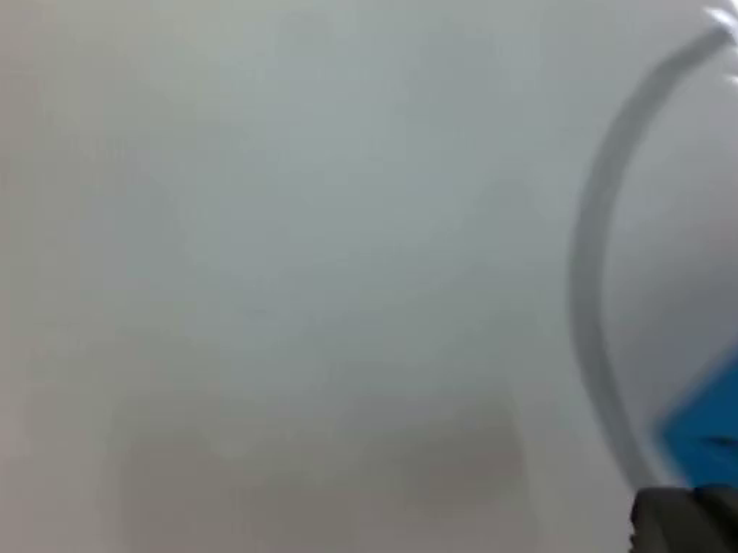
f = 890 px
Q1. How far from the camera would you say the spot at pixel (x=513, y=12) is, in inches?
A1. 7.1 in

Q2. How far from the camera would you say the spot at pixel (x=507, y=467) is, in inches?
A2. 6.4 in

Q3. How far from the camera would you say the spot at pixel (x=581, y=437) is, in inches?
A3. 6.6 in

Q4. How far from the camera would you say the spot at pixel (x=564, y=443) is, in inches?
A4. 6.6 in

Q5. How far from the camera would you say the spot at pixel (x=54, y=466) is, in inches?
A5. 5.3 in

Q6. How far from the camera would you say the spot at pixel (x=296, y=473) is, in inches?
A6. 5.8 in

